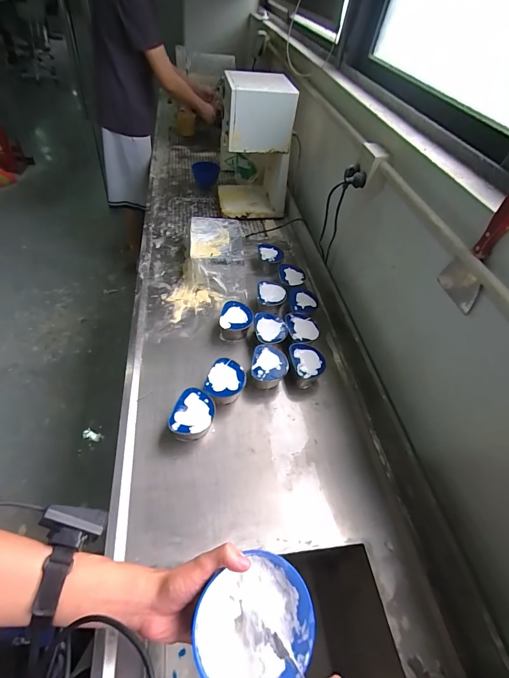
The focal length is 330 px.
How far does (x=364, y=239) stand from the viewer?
930mm

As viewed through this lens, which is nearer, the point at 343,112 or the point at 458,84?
the point at 343,112

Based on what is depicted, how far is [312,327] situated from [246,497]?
0.468 meters

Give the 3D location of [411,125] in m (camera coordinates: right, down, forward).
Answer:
(0.369, -0.506, 0.777)

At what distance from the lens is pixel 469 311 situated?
60.4cm

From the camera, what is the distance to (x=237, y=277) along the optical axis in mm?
1072

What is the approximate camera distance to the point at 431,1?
0.951m

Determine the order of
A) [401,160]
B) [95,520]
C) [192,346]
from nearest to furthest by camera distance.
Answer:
[95,520]
[401,160]
[192,346]

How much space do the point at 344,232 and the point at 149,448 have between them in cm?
78.7

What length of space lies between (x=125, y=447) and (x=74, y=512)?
348 mm

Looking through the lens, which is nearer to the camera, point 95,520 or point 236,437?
point 95,520

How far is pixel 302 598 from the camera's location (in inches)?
15.74

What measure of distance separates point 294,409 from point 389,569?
35.1 cm

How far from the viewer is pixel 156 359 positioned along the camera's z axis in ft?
2.887

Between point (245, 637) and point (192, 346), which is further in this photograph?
point (192, 346)

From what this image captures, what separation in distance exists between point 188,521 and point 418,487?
461mm

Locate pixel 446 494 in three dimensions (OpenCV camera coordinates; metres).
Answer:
(0.368, 0.298, 0.667)

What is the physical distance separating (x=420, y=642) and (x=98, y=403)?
58.10 inches

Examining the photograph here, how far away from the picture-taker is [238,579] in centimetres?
40.1

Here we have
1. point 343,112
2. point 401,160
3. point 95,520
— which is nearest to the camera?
point 95,520

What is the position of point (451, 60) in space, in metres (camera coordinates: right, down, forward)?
(0.648, -0.927, 1.085)

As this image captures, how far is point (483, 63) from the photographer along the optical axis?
1081mm

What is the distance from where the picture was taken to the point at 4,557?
1.101 ft
